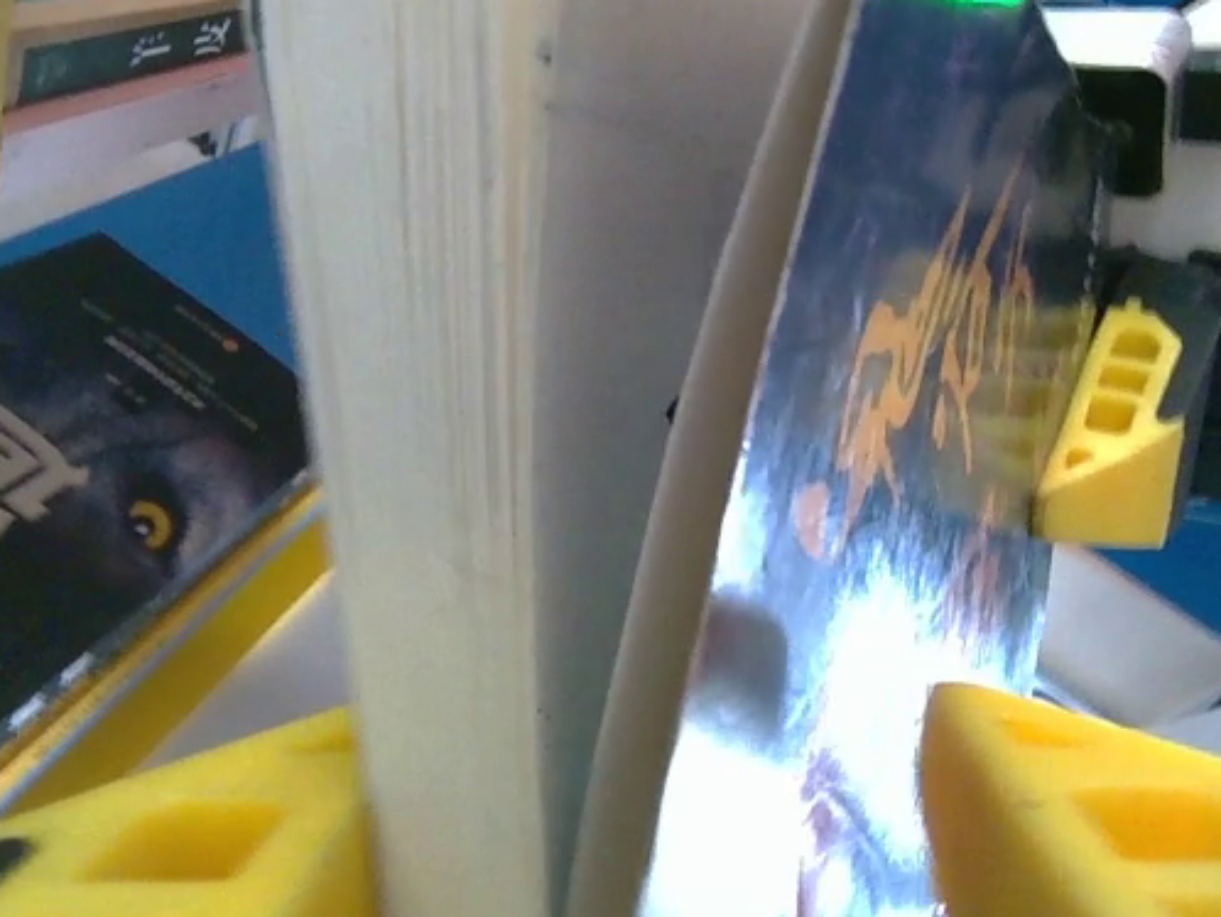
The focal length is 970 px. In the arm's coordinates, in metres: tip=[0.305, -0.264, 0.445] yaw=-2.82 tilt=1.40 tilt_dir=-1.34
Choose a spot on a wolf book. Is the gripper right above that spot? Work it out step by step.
Wolf book: pixel (82, 498)
Going straight down, the gripper lands at: (686, 732)
Error right in the image ≈ -0.121 m
Error up in the image ≈ 0.191 m
Image right, in the arm's axes = (cos(yaw), sin(yaw)) = (cos(-2.82), sin(-2.82)) = (-0.949, -0.316)
Image up, in the arm's axes = (-sin(yaw), cos(yaw)) = (0.316, -0.949)
Move = error right · image right + error up · image up = -0.121 · (-0.949, -0.316) + 0.191 · (0.316, -0.949) = (0.175, -0.143) m
Target = tip + move = (0.305, -0.264) + (0.175, -0.143) = (0.480, -0.407) m
Length of the move = √(0.175² + (-0.143)²) = 0.226 m
Lined up (within 0.02 m)? 0.226 ≥ 0.02, so no
